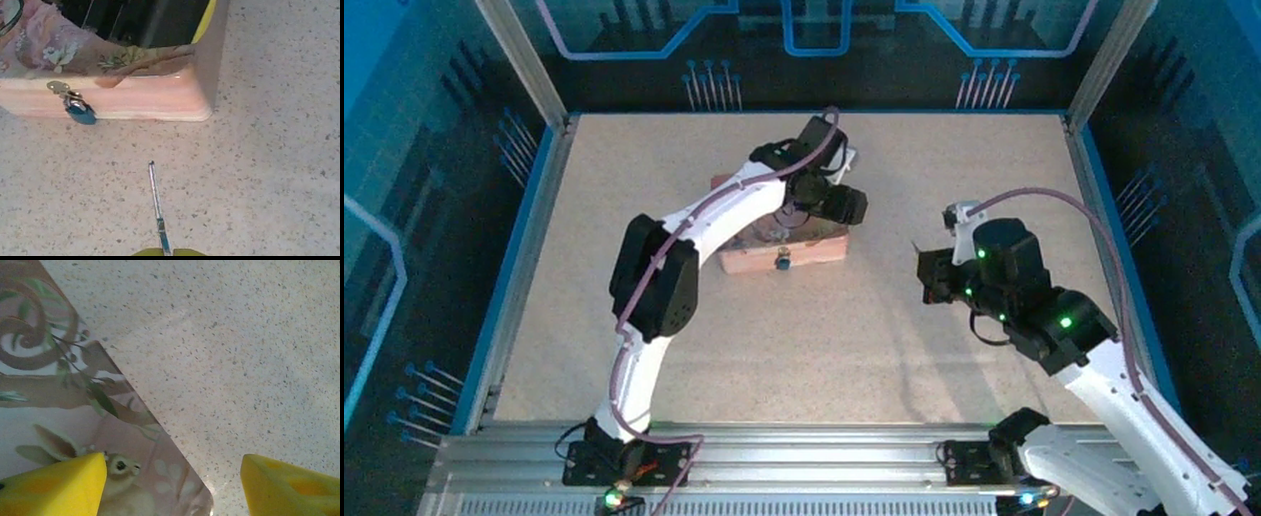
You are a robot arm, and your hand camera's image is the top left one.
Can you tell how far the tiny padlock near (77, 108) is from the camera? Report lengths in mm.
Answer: 380 mm
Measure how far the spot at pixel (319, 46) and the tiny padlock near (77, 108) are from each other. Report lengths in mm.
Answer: 231 mm
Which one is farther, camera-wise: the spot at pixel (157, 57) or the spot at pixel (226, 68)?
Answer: the spot at pixel (226, 68)
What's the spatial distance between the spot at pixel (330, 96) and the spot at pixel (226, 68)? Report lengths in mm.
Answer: 101 mm
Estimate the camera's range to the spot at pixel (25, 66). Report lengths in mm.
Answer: 369 mm
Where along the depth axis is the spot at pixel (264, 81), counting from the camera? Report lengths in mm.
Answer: 382 mm
